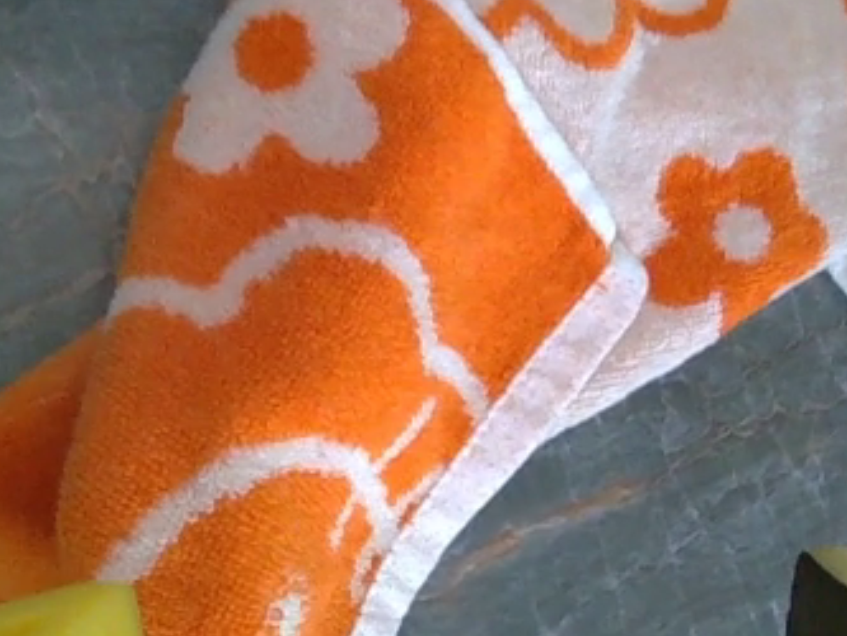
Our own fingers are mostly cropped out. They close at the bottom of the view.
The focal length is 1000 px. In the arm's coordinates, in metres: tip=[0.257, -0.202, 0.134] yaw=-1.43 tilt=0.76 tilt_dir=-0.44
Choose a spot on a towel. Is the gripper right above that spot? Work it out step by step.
Towel: at (466, 181)
Spot straight below the gripper: (244, 519)
Gap right in the picture ≈ 0.046 m
Gap up in the picture ≈ 0.063 m
Picture right, in the arm's axes = (cos(yaw), sin(yaw)) = (cos(-1.43), sin(-1.43)) = (0.140, -0.990)
Picture up, in the arm's axes = (-sin(yaw), cos(yaw)) = (0.990, 0.140)
Move = gap right × picture right + gap up × picture up = 0.046 × (0.140, -0.990) + 0.063 × (0.990, 0.140) = (0.069, -0.037) m
Goal = tip + move = (0.257, -0.202) + (0.069, -0.037) = (0.326, -0.239) m
Distance to move = √(0.069² + (-0.037)²) = 0.078 m
Lined up (within 0.02 m)? 0.078 ≥ 0.02, so no
